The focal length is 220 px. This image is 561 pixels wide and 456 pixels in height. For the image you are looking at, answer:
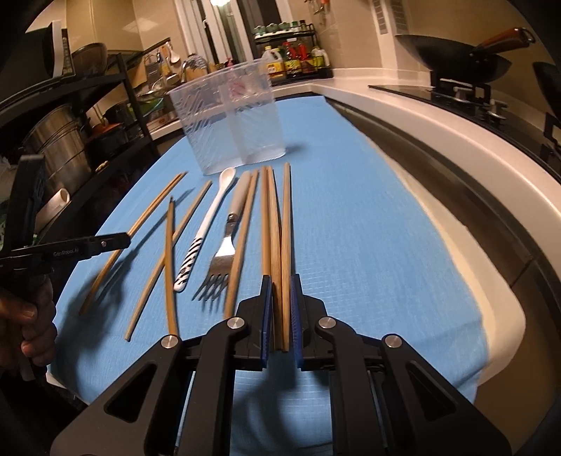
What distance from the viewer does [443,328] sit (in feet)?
0.296

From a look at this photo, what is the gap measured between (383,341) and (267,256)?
11.4cm

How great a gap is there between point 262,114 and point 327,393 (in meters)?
0.319

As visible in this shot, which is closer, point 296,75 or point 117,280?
point 117,280

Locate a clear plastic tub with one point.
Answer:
[230, 116]

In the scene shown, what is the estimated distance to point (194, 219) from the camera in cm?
23.8

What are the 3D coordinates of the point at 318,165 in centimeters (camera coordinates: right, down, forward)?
(4.9, -8.4, 26.8)

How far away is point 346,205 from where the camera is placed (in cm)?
19.6

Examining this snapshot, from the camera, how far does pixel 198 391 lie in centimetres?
4.5

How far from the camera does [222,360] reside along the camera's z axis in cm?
5.8

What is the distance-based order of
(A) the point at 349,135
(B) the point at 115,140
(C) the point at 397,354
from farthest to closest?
(B) the point at 115,140, (A) the point at 349,135, (C) the point at 397,354

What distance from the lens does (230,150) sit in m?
0.311

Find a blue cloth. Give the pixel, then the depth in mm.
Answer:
(350, 218), 181 mm

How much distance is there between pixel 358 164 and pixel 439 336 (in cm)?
21.6

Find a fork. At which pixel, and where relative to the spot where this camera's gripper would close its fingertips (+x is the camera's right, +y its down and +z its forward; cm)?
(223, 245), offset (-5.1, -2.2, 5.8)

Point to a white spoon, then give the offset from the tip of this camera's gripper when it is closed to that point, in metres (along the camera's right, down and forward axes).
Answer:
(206, 225), offset (-0.077, -0.042, 0.086)

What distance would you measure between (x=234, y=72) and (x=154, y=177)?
0.303m

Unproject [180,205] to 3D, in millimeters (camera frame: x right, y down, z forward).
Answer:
(-139, -34, 276)

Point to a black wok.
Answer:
(462, 63)

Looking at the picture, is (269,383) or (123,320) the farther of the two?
(123,320)

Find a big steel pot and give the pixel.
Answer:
(59,147)

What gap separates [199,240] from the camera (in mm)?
200

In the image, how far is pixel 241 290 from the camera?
150 mm
